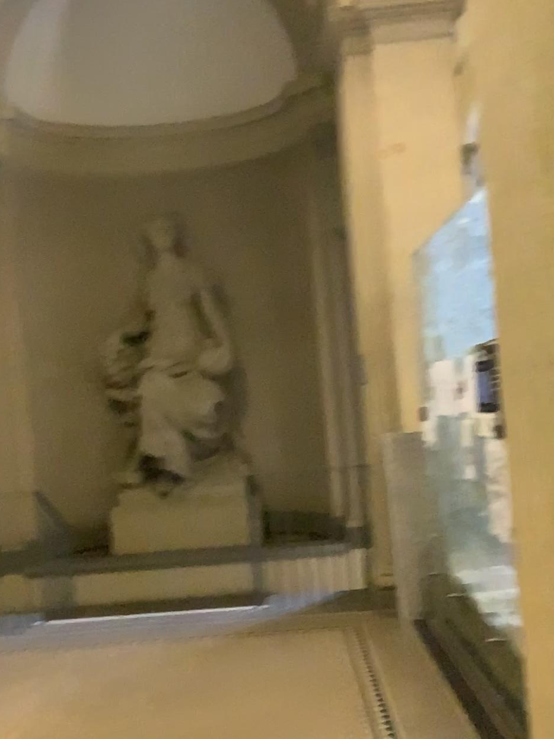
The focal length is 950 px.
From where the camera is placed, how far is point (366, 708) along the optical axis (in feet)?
15.1

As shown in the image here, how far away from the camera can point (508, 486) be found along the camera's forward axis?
2.52m

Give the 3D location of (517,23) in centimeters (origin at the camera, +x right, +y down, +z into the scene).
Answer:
(62, -89, 247)

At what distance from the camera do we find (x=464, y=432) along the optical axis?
4142mm

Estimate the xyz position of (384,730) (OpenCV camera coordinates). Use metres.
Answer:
(0.48, 1.63, 4.30)

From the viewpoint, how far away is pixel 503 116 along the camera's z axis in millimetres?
2512

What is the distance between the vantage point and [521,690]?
260 cm

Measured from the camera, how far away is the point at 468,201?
9.37 feet

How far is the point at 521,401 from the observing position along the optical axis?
8.06ft

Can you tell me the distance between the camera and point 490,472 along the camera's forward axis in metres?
3.93

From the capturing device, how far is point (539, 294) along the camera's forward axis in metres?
2.43

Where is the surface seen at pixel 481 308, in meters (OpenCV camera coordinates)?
(0.62, -0.19, 2.91)
